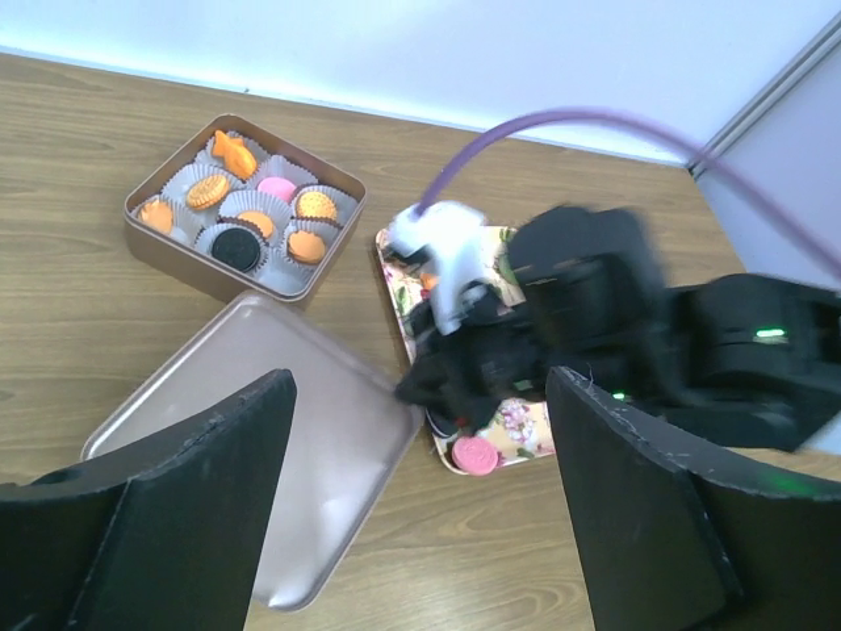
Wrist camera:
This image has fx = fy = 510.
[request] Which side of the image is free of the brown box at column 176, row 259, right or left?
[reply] right
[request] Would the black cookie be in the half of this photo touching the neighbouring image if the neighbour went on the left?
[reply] yes
